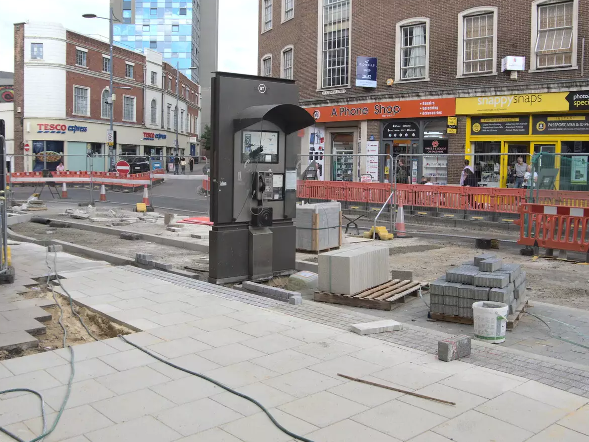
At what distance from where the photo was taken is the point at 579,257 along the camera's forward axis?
43.2 feet

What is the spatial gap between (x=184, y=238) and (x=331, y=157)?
40.0 ft

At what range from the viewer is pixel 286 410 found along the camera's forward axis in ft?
14.7

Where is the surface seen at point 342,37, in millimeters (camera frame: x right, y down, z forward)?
(2580, -9892, 30399)

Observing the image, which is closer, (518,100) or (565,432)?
(565,432)

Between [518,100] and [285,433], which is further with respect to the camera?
[518,100]

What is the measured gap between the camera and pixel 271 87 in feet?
30.6

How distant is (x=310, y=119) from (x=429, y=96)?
18.5 meters

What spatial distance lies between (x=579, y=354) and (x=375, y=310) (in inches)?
104

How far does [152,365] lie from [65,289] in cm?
359

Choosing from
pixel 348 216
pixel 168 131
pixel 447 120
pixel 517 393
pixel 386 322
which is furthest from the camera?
pixel 168 131

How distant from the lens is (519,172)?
1961 cm

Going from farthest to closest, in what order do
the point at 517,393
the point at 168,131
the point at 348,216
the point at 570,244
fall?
1. the point at 168,131
2. the point at 348,216
3. the point at 570,244
4. the point at 517,393

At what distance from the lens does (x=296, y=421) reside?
14.1 ft

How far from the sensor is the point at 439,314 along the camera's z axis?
24.5 ft

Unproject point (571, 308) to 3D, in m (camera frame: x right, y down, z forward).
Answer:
(3.96, 1.25, 8.26)

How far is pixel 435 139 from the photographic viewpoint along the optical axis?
2667 cm

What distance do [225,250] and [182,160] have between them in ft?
181

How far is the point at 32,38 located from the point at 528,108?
4089cm

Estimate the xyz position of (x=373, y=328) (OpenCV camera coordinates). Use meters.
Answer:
(0.90, 1.22, 6.52)

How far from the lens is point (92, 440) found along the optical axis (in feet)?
12.9

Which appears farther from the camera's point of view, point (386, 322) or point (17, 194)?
point (17, 194)

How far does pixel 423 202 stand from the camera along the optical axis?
1975 cm
